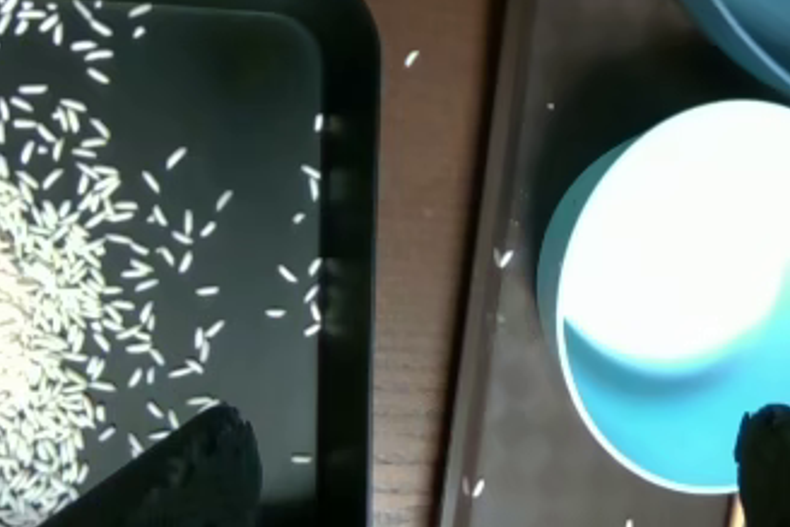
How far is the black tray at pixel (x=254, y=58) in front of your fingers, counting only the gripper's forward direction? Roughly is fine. Moving straight along its axis, the tool tip reaches the level of the black tray at pixel (x=254, y=58) after 6 inches.
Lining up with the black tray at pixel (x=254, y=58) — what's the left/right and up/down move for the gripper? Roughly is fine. The sideways and vertical offset from the gripper's axis to the black tray at pixel (x=254, y=58) is 3 inches left and 0 inches up.
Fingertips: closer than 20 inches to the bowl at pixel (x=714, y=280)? yes
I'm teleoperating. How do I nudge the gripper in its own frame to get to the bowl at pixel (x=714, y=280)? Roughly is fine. In the end effector's own frame, reaching the bowl at pixel (x=714, y=280) takes a move of 3 inches right, 3 inches down and 6 inches forward.
